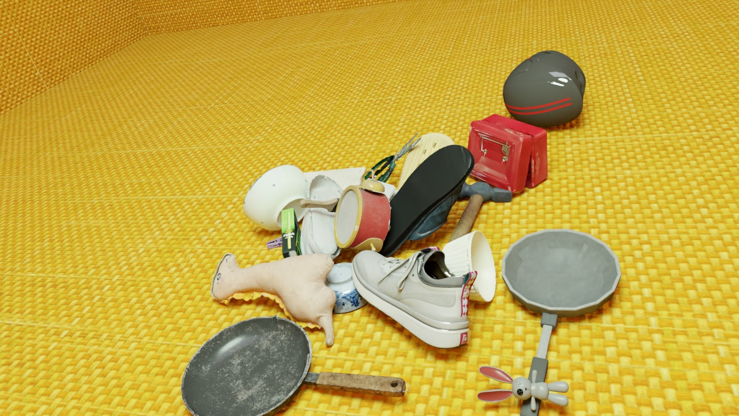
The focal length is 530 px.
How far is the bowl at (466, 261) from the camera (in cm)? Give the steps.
Edge pixels: (460, 236), (489, 301)
True span parallel to the image plane ≈ 11.7 cm
Span in the image = √((489 − 460)² + (301 − 236)²) = 71 px
Distance = focal length × true span / span in the image = 530 × 11.7 / 71 = 87.3 cm
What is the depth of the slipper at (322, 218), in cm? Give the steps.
Edge pixels: (322, 174), (320, 253)
True span parallel to the image plane ≈ 16.1 cm
Span in the image = √((322 − 320)² + (253 − 174)²) = 79 px
Distance = focal length × true span / span in the image = 530 × 16.1 / 79 = 108.0 cm
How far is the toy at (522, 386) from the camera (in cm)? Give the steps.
Edge pixels: (477, 393), (567, 402)
True span parallel to the image plane ≈ 11.7 cm
Span in the image = √((567 − 477)² + (402 − 393)²) = 90 px
Distance = focal length × true span / span in the image = 530 × 11.7 / 90 = 68.9 cm
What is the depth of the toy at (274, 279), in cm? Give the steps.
Edge pixels: (211, 295), (335, 295)
True span parallel to the image plane ≈ 21.6 cm
Span in the image = 335 − 211 = 124 px
Distance = focal length × true span / span in the image = 530 × 21.6 / 124 = 92.3 cm
